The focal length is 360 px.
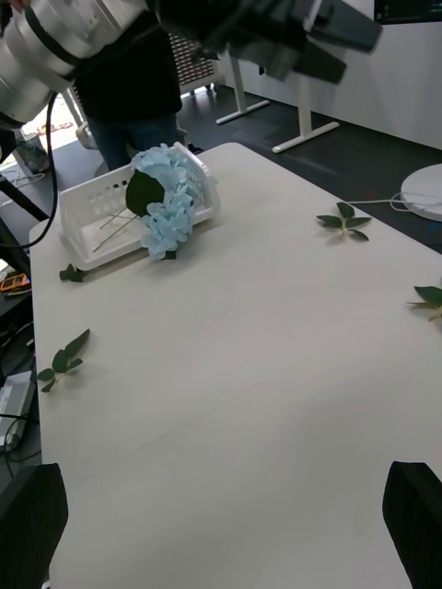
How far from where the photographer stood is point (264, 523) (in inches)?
15.75

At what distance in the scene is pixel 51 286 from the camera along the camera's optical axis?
0.854 m

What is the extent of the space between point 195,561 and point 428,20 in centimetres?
211.7

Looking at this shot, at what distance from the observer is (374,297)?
0.595 m

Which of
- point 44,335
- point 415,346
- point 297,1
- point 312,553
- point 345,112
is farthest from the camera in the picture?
point 345,112

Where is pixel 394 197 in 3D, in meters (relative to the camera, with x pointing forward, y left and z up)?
(2.014, -0.997, 0.552)

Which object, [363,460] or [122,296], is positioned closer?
[363,460]

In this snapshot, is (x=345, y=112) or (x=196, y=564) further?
(x=345, y=112)

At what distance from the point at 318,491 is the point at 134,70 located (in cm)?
135.6

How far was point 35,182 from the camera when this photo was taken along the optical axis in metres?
3.782

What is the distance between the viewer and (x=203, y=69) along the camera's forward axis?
4.288 m

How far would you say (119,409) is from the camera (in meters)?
0.557

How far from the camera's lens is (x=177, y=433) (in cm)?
50.4

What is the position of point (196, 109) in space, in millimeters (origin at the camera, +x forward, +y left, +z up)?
(4124, 228, 2143)

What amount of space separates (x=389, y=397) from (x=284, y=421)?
0.141 m

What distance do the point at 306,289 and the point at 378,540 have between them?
15.10 inches

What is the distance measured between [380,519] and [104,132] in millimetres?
1476

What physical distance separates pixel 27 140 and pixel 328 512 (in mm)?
4515

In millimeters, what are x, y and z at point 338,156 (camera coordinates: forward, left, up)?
(2509, -849, 970)

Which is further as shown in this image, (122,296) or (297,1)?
(122,296)

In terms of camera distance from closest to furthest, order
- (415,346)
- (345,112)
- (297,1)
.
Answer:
1. (297,1)
2. (415,346)
3. (345,112)

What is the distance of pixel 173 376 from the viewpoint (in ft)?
1.894

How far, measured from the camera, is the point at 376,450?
16.80 inches
